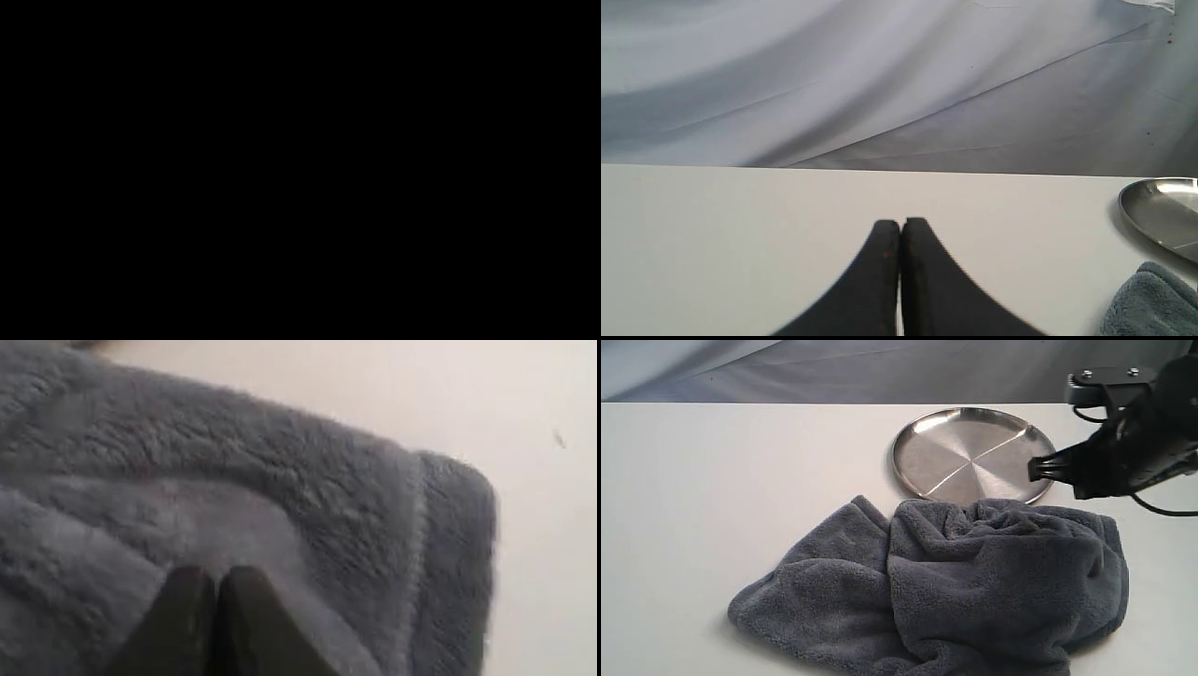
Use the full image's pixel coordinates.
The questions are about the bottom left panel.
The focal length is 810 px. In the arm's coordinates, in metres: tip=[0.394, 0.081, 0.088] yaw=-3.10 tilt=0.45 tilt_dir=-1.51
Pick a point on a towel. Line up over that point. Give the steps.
Towel: pixel (8, 526)
Where the gripper would land: (206, 600)
Offset right in the image ~ -0.043 m
Offset up in the image ~ 0.020 m
Image right, in the arm's axes = (cos(yaw), sin(yaw)) = (cos(-3.10), sin(-3.10)) = (-0.999, -0.042)
Image up, in the arm's axes = (-sin(yaw), cos(yaw)) = (0.042, -0.999)
Move = offset right * image right + offset up * image up = -0.043 * (-0.999, -0.042) + 0.020 * (0.042, -0.999) = (0.044, -0.018) m
New position = tip + move = (0.394, 0.081) + (0.044, -0.018) = (0.438, 0.063) m
Length of the move = sqrt(0.044**2 + (-0.018)**2) = 0.048 m
Lined up to begin with (within 0.02 m)? 0.048 >= 0.02, so no
